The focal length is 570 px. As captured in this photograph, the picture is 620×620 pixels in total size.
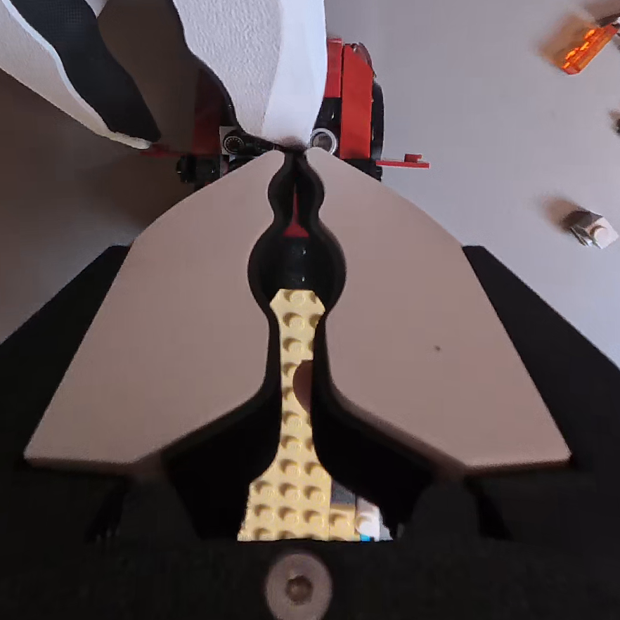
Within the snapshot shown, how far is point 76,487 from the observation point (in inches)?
2.61

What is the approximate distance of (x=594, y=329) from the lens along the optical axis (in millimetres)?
193

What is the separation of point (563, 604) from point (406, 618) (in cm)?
1.4

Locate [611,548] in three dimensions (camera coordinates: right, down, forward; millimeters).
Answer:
(30, 22, 63)

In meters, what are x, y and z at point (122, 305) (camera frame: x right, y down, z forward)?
(-0.028, -0.002, 0.085)

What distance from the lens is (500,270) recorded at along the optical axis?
0.092m

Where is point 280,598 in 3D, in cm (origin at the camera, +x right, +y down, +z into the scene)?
(-0.3, 2.5, 5.7)

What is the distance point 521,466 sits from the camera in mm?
69

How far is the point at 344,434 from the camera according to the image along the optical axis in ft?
0.247

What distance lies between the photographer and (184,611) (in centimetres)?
5.5

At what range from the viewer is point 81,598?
0.055 m

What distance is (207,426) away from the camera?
2.81 inches

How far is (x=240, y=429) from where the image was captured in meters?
0.073
